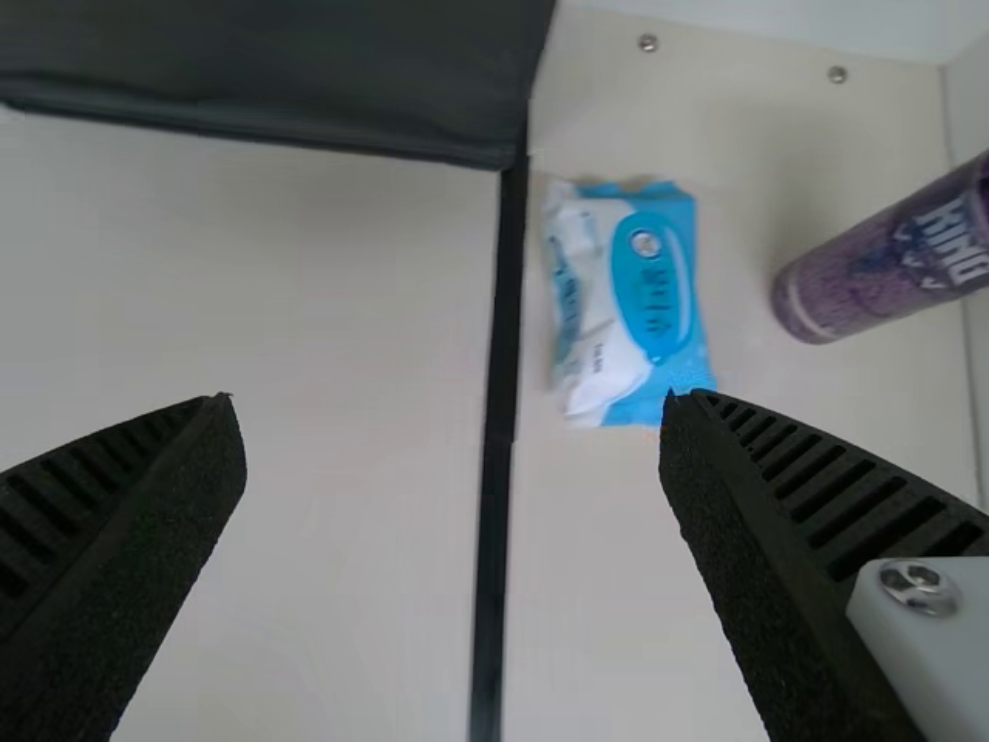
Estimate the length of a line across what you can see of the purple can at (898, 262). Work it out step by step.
Actual size ≈ 5.2 cm
Edges: (872, 216), (925, 309)
Size in the image = √((925 − 872)² + (309 − 216)²) = 107 px
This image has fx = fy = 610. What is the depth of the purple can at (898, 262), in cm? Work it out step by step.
Depth = focal length × actual size / size in the image = 610 × 5.2 / 107 = 29.6 cm
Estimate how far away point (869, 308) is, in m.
0.316
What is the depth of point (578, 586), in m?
0.334
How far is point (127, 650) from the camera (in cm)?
7.6
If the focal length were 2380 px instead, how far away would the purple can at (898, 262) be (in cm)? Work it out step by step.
Depth = focal length × actual size / size in the image = 2380 × 5.2 / 107 = 115.7 cm
